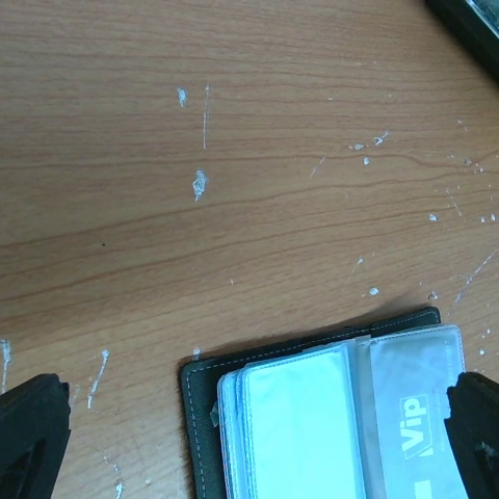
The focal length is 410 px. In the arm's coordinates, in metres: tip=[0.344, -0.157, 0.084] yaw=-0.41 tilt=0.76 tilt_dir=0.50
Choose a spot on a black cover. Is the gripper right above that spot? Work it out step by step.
Black cover: at (199, 374)
Going straight down, the gripper lands at: (161, 364)
Error right in the picture ≈ 0.015 m
Error up in the picture ≈ -0.004 m
Picture right, in the arm's axes = (cos(yaw), sin(yaw)) = (cos(-0.41), sin(-0.41)) = (0.917, -0.399)
Picture up, in the arm's axes = (-sin(yaw), cos(yaw)) = (0.399, 0.917)
Move = error right × picture right + error up × picture up = 0.015 × (0.917, -0.399) + (-0.004) × (0.399, 0.917) = (0.012, -0.010) m
Goal = tip + move = (0.344, -0.157) + (0.012, -0.010) = (0.356, -0.167) m
Distance to move = √(0.012² + (-0.010)²) = 0.016 m
Lined up (within 0.02 m)? 0.016 < 0.02, so yes
